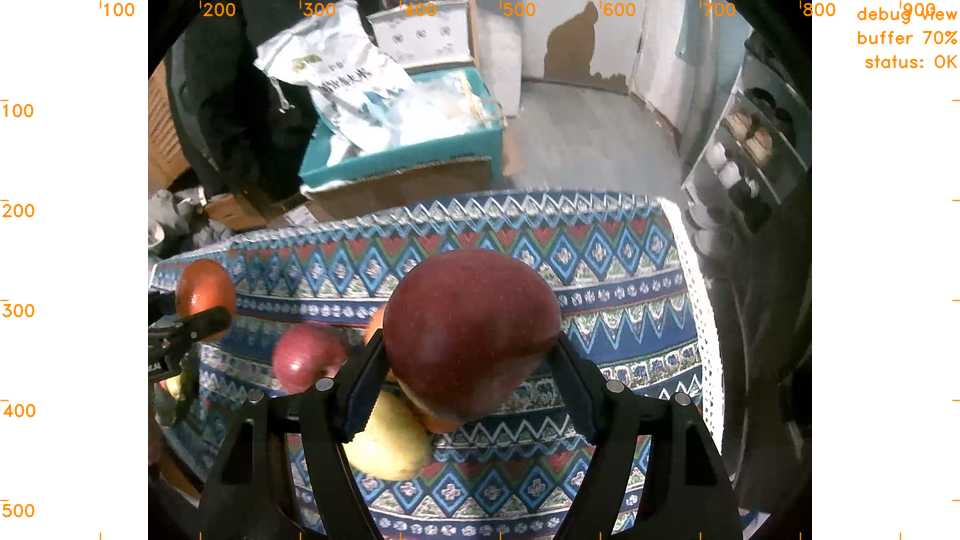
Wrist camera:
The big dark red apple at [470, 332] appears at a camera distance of 8 cm.
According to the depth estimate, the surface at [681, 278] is 19 cm from the camera.
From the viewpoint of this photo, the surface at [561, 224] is 23 cm away.
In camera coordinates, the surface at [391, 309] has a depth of 10 cm.
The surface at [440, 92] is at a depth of 33 cm.
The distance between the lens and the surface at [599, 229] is 23 cm.
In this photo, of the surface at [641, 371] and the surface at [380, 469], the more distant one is the surface at [641, 371].
